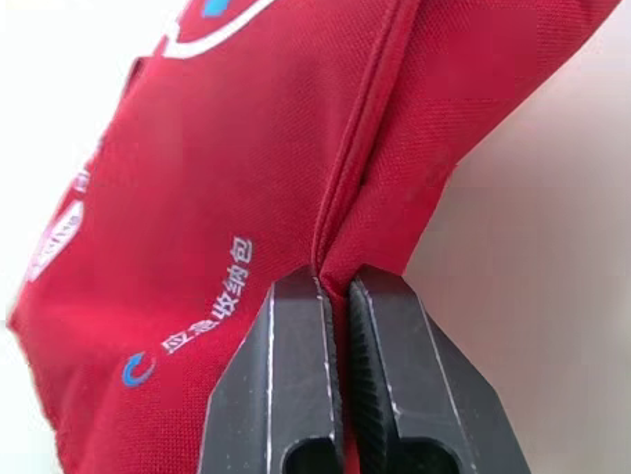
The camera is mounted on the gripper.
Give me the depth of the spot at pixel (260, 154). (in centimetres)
About 12.1 centimetres
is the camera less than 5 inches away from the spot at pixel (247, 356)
Yes
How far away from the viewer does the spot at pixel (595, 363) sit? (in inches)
About 4.3 inches
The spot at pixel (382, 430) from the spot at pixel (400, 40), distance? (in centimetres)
About 5.9 centimetres
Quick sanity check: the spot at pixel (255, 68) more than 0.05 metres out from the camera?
Yes
